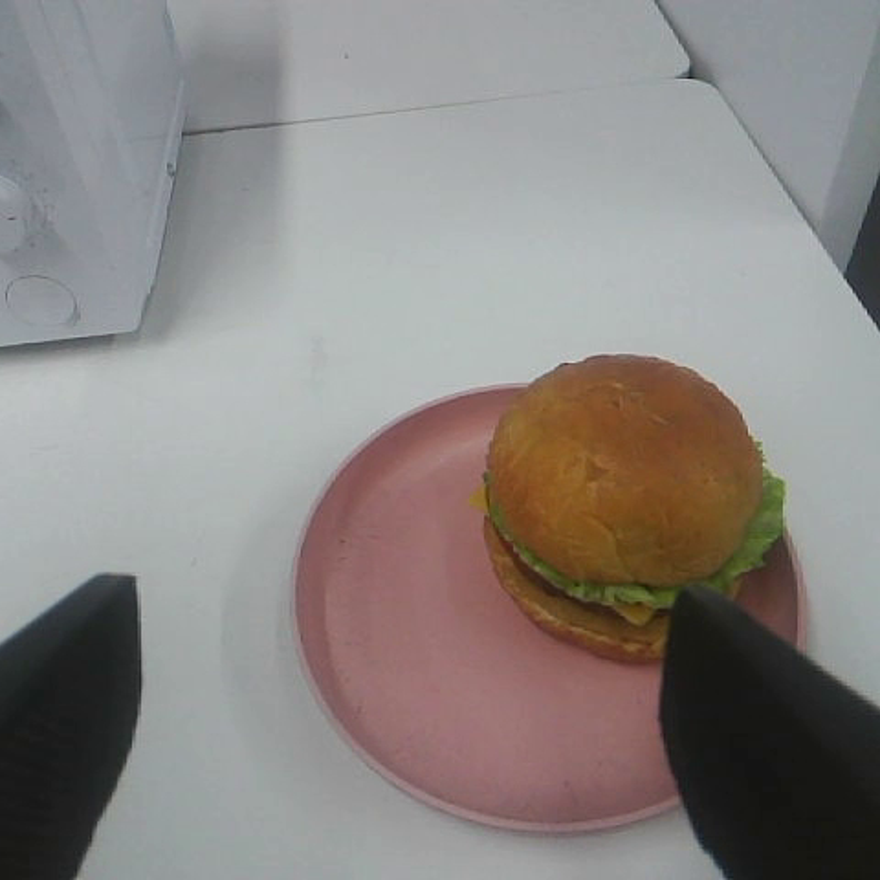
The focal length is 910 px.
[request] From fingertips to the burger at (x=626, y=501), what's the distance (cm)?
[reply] 20.7
